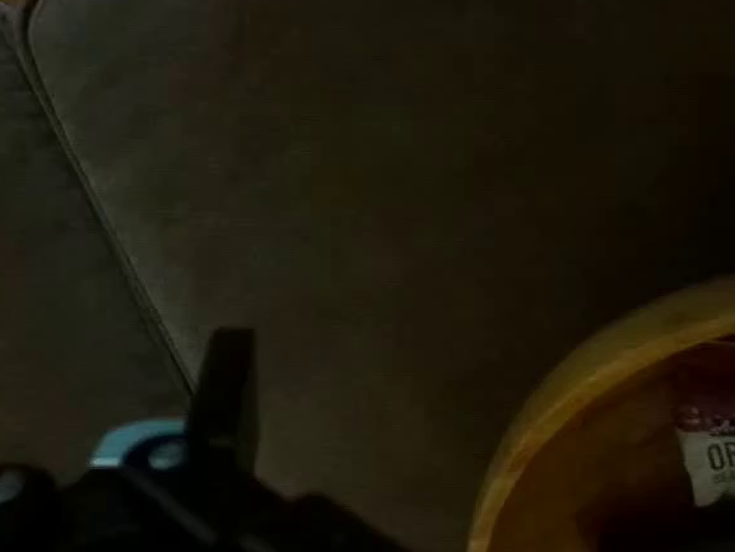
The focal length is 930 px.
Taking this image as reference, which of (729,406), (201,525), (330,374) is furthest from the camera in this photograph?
(330,374)

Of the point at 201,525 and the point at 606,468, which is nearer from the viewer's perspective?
the point at 201,525

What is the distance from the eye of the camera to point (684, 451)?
0.45 m

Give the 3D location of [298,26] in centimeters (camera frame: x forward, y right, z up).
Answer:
(47.0, -3.5, 12.7)

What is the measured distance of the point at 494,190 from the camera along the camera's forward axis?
0.48 m

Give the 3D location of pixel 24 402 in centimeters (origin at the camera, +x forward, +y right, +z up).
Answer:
(52.4, -19.4, -7.1)

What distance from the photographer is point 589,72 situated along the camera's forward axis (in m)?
0.46

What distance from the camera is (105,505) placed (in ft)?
0.37

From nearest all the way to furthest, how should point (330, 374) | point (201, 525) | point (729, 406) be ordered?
point (201, 525)
point (729, 406)
point (330, 374)

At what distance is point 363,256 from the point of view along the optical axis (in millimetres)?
488

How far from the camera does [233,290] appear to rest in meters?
0.50

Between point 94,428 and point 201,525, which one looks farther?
point 94,428

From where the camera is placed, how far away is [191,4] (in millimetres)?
473

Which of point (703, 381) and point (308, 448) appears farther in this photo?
point (308, 448)

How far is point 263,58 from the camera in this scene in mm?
475

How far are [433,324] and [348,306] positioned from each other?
1.80 inches

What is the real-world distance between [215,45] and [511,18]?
0.493ft

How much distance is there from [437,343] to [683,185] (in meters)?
0.15

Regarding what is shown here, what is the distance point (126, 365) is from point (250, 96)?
168 millimetres

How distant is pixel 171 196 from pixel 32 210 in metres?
0.08

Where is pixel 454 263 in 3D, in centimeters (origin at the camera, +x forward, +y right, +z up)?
(48.5, 4.4, 0.7)

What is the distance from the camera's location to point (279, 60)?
47.4 cm

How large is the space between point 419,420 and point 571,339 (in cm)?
9.0
